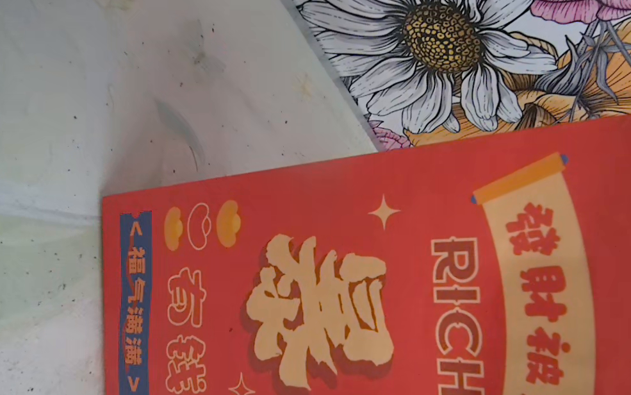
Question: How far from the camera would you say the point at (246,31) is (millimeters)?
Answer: It's about 405 mm away.

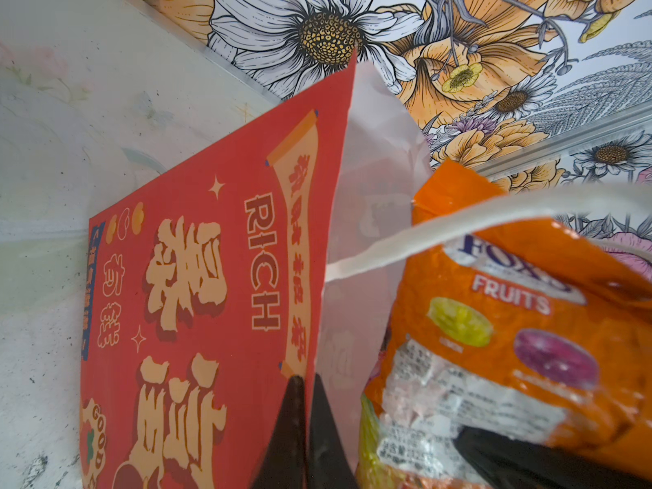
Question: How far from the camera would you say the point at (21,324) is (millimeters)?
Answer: It's about 202 mm away.

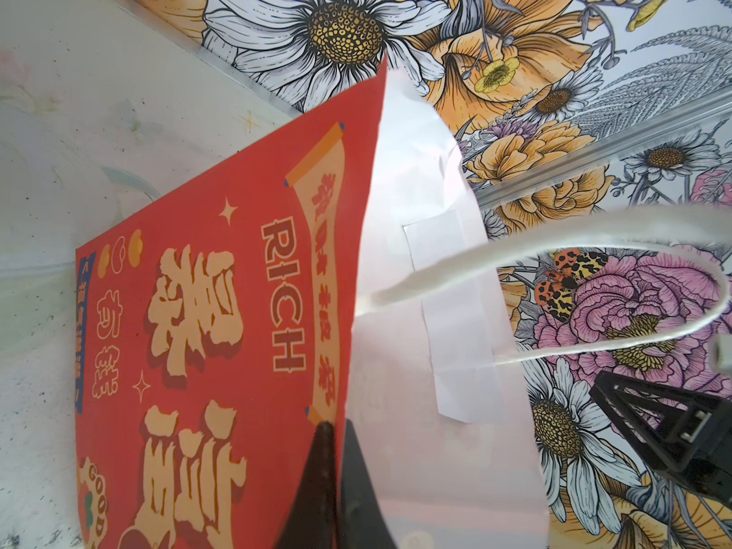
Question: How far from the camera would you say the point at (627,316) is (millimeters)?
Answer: It's about 661 mm away.

